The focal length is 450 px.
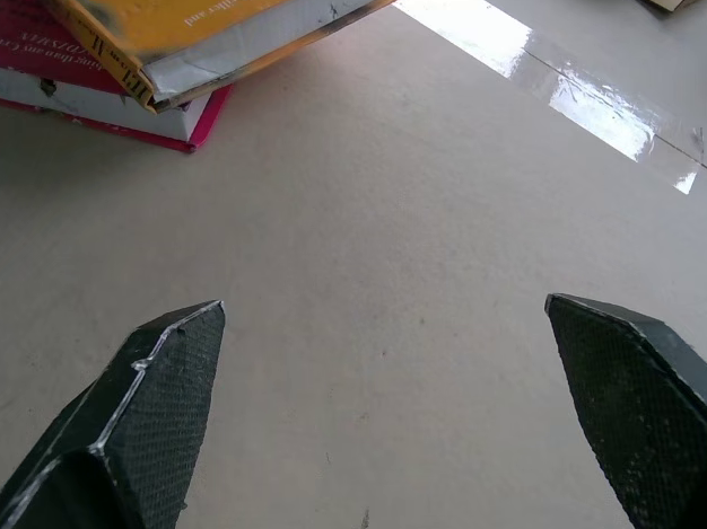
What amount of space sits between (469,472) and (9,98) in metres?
0.227

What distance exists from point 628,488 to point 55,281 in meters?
0.167

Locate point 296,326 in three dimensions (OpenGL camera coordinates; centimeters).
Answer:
(-2.0, -2.2, -15.7)

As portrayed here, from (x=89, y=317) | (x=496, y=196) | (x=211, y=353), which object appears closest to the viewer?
(x=211, y=353)

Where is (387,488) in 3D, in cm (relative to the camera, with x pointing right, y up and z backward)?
(1.1, -6.9, -13.7)

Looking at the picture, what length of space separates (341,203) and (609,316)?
0.126 m

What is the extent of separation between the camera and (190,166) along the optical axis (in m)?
0.183

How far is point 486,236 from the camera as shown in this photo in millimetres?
195

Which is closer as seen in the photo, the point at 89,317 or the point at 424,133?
the point at 89,317

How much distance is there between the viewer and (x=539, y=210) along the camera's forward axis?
0.208m

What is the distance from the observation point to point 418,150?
0.698 ft

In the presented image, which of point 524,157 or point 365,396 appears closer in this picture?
point 365,396

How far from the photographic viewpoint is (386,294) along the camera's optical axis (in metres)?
0.171

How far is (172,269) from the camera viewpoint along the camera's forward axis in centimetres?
15.9

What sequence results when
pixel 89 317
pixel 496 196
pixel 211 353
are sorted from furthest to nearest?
pixel 496 196 → pixel 89 317 → pixel 211 353

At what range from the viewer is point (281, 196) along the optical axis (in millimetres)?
185

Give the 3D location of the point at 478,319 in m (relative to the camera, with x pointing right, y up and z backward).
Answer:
(0.048, -0.021, -0.173)

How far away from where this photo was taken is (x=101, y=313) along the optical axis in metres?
0.146

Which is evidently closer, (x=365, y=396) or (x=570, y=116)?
(x=365, y=396)

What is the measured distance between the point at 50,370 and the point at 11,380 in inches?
0.41

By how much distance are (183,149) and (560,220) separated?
17.2cm

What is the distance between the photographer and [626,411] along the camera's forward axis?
0.073 metres
